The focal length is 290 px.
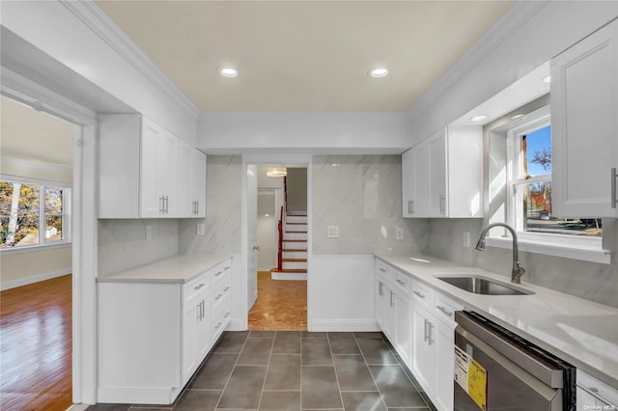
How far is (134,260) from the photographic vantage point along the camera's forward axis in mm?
2609

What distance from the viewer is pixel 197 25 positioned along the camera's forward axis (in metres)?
1.72

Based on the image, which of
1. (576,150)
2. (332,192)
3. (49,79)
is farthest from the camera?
(332,192)

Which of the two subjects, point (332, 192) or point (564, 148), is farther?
point (332, 192)

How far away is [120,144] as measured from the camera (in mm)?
2184

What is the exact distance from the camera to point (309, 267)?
3.56m

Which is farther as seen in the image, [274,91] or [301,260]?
[301,260]

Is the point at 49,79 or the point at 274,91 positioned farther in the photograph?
the point at 274,91

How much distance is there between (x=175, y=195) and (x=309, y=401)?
2.13m

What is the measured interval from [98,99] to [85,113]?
269 mm

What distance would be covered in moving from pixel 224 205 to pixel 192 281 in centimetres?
139

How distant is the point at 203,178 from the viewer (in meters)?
3.50

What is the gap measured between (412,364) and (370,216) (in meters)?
1.74

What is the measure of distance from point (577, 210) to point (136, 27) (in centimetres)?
252

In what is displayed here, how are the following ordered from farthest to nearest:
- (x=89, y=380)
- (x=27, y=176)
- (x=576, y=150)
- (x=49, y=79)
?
(x=27, y=176) → (x=89, y=380) → (x=49, y=79) → (x=576, y=150)

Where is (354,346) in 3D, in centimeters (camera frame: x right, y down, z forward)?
(49, 152, 308)

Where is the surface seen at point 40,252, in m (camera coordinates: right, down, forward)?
(-5.49, 0.96, 5.84)

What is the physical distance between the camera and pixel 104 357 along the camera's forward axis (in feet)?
7.01

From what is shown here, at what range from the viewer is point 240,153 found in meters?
3.53

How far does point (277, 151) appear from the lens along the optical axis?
348 cm

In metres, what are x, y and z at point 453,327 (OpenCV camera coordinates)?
(0.87, 0.73, 1.72)

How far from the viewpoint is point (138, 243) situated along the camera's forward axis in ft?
8.84

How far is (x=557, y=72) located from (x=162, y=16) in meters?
2.09
